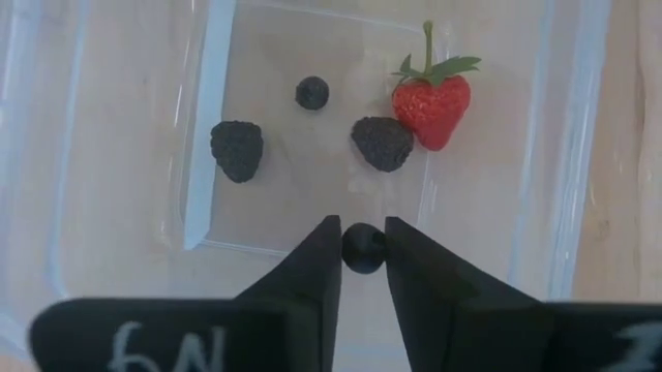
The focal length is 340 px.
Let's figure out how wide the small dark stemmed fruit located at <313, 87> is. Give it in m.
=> 0.014 meters
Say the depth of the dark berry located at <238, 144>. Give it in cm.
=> 13.6 centimeters
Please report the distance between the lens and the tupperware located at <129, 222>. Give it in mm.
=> 153 millimeters
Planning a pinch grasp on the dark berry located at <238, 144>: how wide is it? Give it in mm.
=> 20 millimeters
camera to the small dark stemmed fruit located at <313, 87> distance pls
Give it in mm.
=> 147 millimeters
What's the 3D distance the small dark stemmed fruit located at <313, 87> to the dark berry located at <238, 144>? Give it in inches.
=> 1.6 inches
